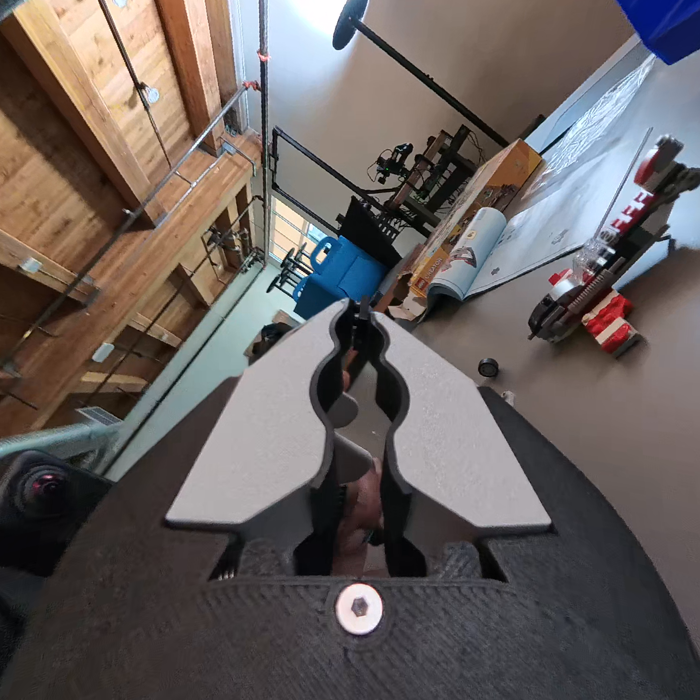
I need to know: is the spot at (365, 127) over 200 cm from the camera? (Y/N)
Y
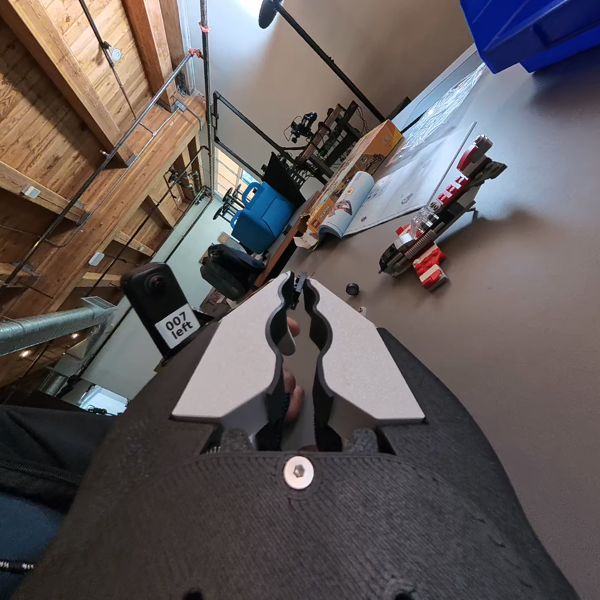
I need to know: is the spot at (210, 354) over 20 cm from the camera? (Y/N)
N
